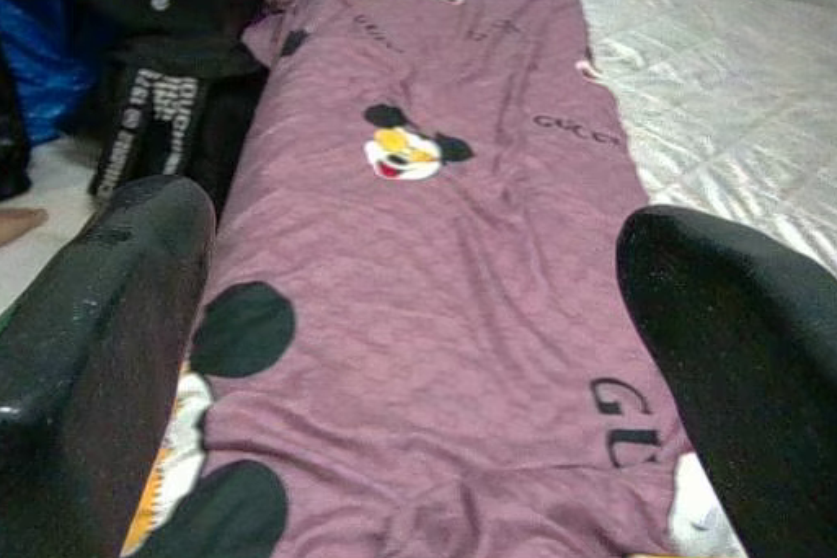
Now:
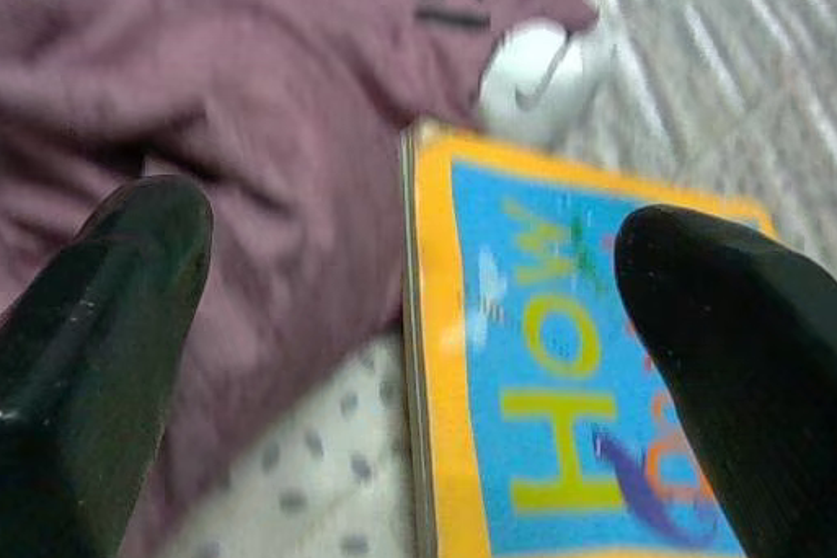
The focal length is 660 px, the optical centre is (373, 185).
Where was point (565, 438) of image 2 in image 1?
out of view
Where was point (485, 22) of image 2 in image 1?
[655, 436]
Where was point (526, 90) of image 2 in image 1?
[700, 521]
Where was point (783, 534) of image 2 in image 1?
on the gripper
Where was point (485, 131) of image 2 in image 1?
[677, 552]
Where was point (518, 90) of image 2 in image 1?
[695, 522]
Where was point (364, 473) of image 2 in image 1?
out of view
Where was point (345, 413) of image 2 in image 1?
out of view
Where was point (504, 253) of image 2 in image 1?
out of view
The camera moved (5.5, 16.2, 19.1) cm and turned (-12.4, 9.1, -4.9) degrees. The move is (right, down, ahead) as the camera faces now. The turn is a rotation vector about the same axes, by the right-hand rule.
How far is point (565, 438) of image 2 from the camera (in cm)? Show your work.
Same point in image 1: out of view, so can't triangulate
Depth by eye: about 20.2 cm
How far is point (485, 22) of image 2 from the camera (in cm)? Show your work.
Same point in image 1: (655, 436)
Lens distortion: small
With the camera's turn undone = (655, 436) rotated by (12.4, -9.1, 4.9) degrees = (512, 291)
Disparity in y = 291 - 22 = 269 px
Pixels from centre = 291 - 185 = 106 px
Depth = (focal length * move down - pixels from centre * move ahead) / disparity = (660 * 16.2 - 106 * 19.1) / 269 = (10692 - 2024.6) / 269 = 8667.4 / 269 = 32.2 cm
